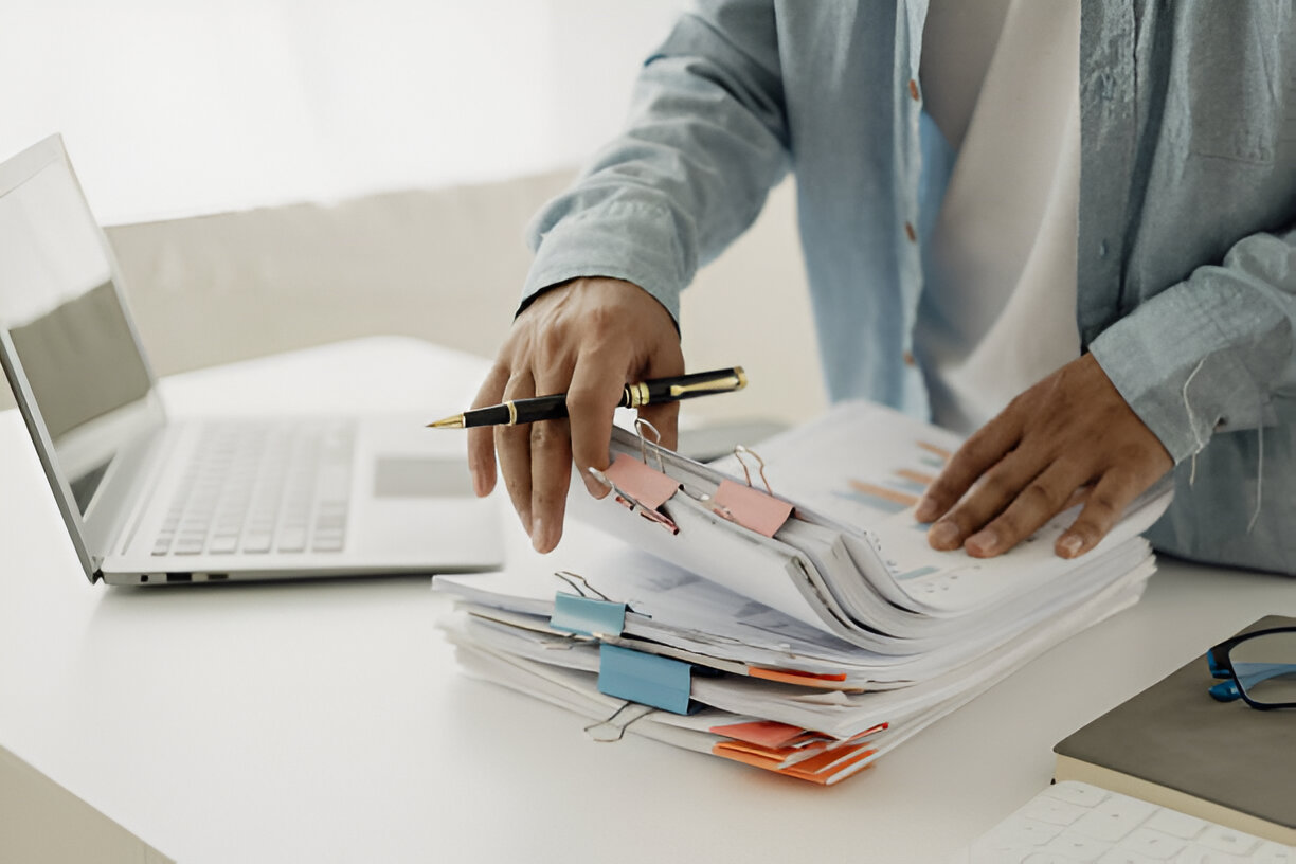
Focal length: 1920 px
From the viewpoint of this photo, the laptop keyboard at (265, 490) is 1010 millimeters away.
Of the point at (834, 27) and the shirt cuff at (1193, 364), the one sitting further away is the point at (834, 27).
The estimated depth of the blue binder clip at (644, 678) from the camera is 770 millimeters.
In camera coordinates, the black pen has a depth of 819 millimeters.
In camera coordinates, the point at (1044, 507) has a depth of 850 millimeters.
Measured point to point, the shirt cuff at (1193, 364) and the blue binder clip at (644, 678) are 288 millimeters apart.
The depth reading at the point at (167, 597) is 922 millimeters.
